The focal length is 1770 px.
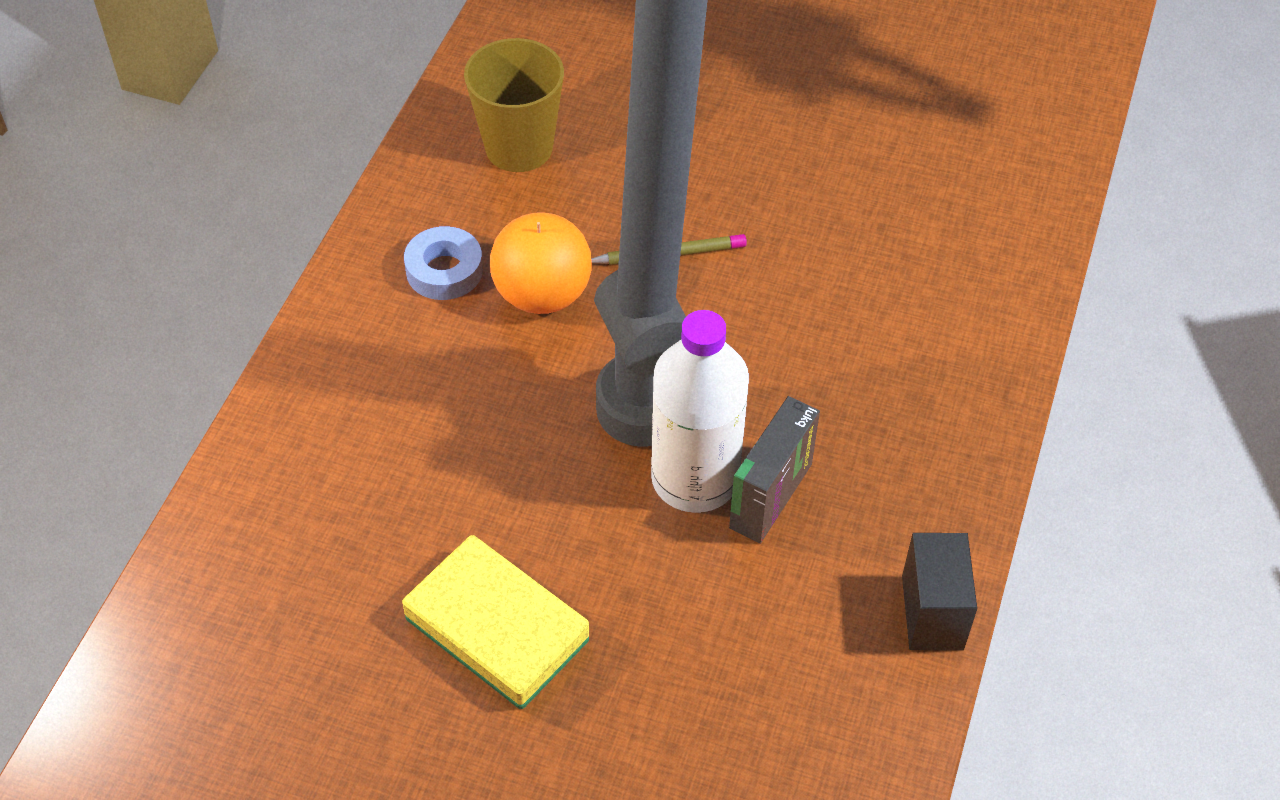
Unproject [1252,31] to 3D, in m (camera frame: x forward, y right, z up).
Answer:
(2.992, 1.034, 0.622)

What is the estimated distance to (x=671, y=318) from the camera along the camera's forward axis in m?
1.257

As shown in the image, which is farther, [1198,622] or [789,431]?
[1198,622]

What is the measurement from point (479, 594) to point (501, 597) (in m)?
0.016

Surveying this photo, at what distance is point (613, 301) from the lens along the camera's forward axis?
1275 millimetres

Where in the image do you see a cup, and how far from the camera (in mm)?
(515, 84), 1532 mm

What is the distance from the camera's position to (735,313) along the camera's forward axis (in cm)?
144.1

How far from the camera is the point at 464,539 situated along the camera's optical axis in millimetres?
1312

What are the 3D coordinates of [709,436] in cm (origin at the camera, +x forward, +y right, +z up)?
(124.8, 4.9, -2.6)

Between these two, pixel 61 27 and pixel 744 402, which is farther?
pixel 61 27

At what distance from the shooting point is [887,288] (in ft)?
4.784

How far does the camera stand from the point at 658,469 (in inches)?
51.56

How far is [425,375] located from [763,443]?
29.1cm

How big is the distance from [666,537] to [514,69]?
1.495 feet

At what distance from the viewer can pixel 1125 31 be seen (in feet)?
5.393

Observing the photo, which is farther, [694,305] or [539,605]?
[694,305]

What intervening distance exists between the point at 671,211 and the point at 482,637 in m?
0.324

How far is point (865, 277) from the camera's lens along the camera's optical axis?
1465 millimetres
